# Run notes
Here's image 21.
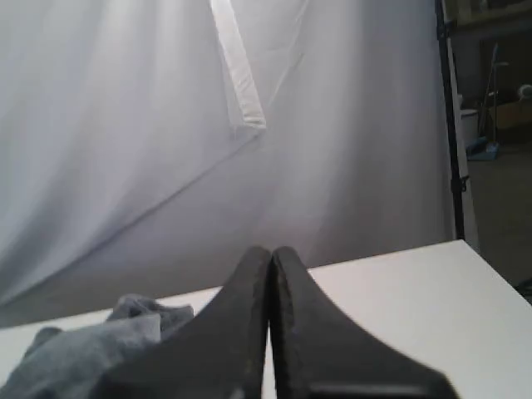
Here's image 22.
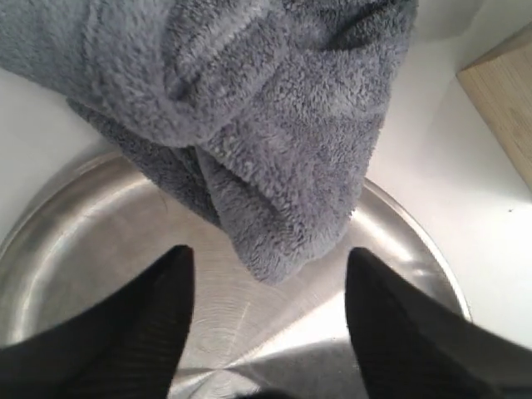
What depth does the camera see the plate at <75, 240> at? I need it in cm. 21.9
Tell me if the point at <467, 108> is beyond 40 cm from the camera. No
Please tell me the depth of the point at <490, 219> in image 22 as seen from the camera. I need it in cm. 21.1
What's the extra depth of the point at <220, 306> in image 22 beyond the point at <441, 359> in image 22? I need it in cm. 15.8
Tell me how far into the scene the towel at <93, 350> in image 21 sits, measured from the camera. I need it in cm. 50.4
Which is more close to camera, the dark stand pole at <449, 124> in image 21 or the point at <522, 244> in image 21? dark stand pole at <449, 124> in image 21
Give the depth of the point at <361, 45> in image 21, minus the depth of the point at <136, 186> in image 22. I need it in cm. 81.4
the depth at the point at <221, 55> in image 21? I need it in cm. 102.1
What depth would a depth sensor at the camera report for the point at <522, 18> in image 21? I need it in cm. 275.8
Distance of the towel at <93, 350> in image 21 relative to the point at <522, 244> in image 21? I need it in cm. 185.2
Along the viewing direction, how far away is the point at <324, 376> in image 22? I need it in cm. 22.1
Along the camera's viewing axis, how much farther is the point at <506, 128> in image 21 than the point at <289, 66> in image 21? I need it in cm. 185.3
